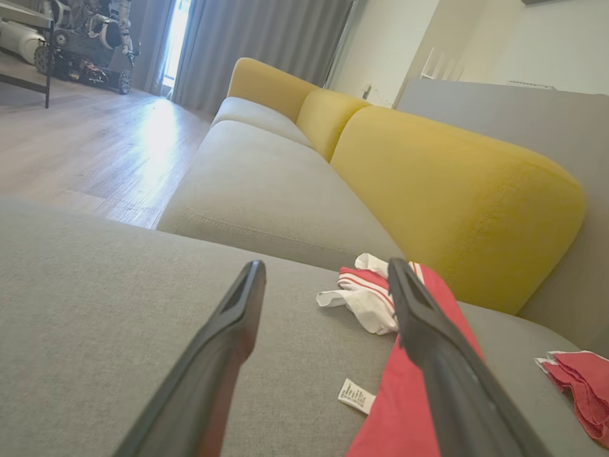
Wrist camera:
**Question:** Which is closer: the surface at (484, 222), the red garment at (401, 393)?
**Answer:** red garment at (401, 393)

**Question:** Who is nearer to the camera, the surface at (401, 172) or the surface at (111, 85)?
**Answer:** surface at (401, 172)

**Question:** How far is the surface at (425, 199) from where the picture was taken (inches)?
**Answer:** 32.0

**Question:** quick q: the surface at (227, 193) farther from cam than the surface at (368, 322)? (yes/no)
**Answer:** yes

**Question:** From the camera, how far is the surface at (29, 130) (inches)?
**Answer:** 56.8

